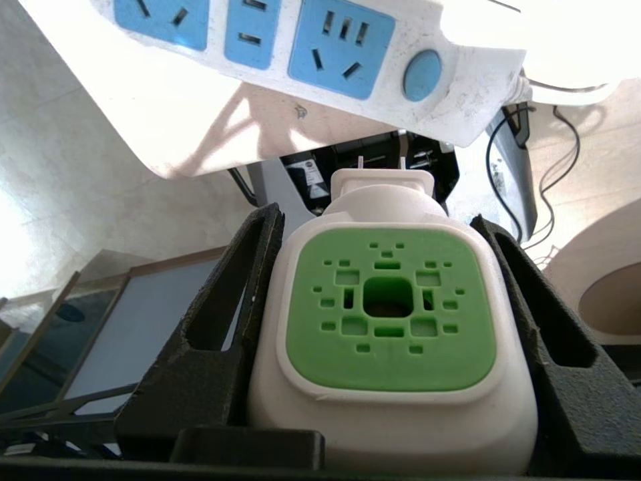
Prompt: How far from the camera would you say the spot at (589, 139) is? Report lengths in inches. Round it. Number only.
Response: 40

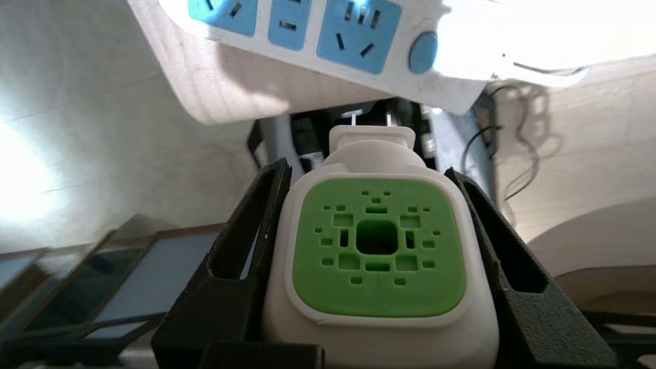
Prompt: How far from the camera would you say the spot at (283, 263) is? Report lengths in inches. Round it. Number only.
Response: 3

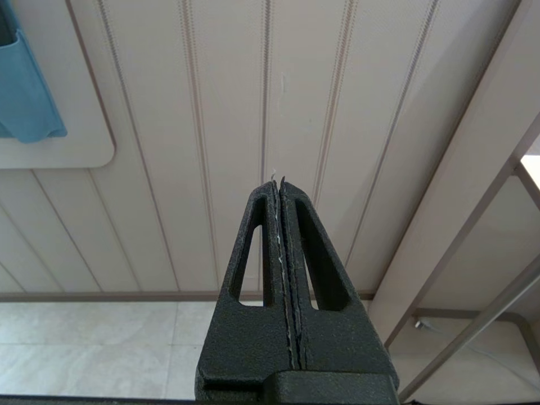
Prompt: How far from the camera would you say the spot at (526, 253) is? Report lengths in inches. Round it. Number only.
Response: 36

